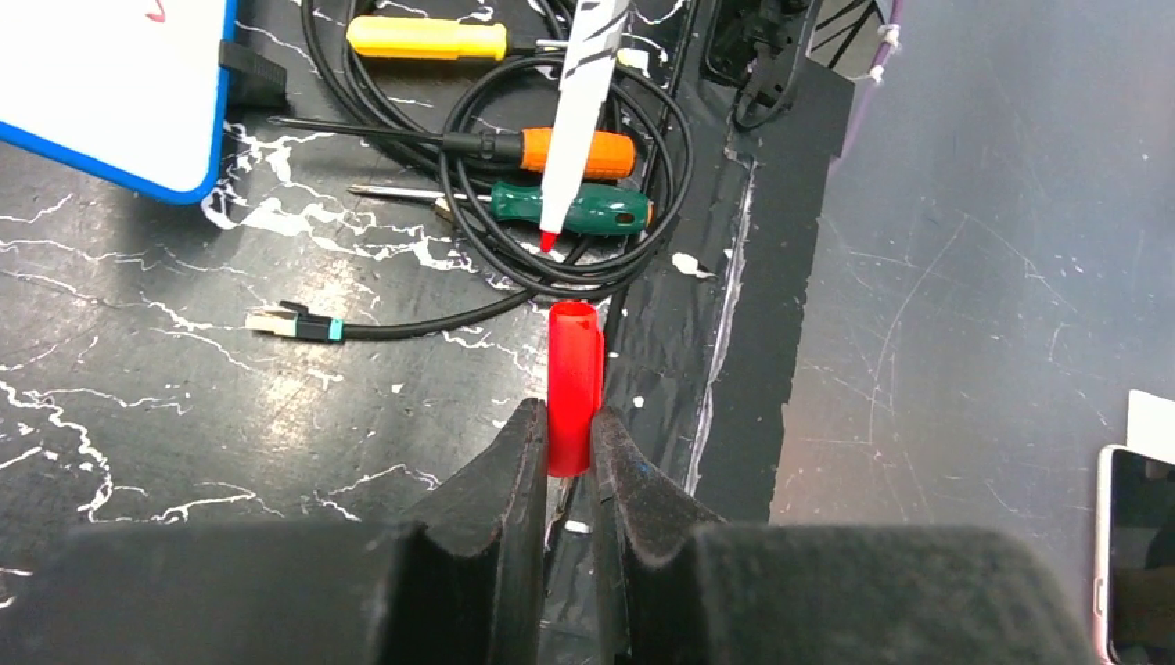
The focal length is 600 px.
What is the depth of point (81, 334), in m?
0.27
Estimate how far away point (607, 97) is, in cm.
36.0
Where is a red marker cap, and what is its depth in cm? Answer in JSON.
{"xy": [577, 338], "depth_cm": 13.4}
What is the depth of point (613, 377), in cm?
34.1
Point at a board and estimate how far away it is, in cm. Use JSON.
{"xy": [115, 82], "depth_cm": 23.4}
